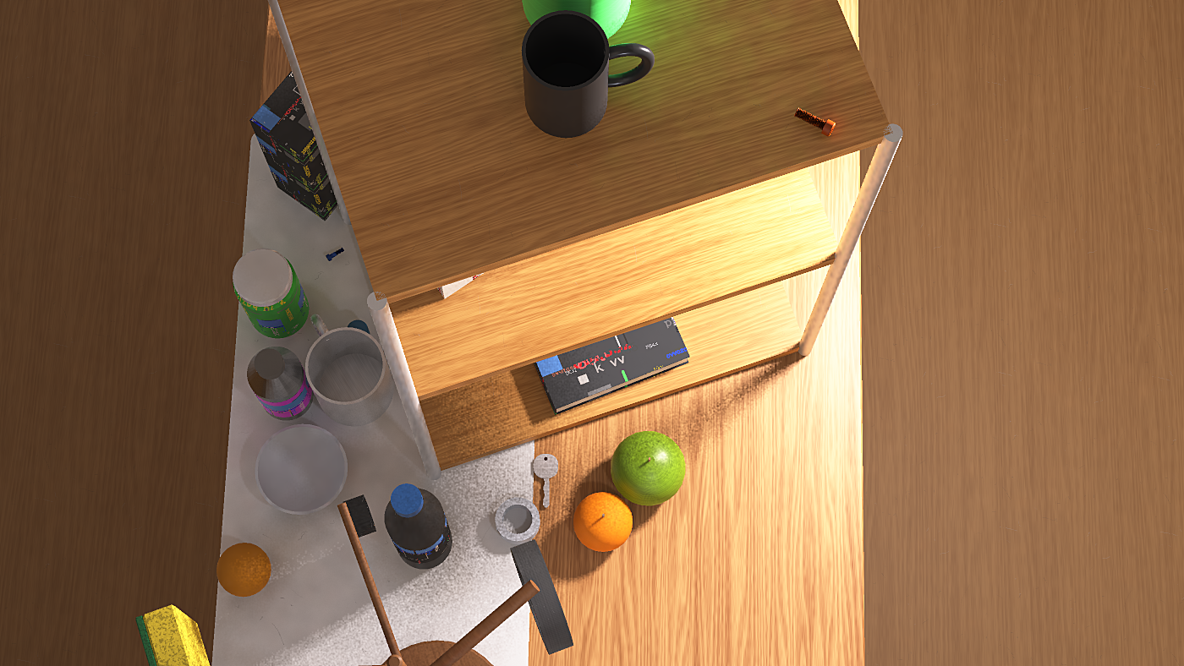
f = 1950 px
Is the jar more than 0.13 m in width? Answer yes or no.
no
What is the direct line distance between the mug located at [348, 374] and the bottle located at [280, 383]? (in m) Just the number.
0.13
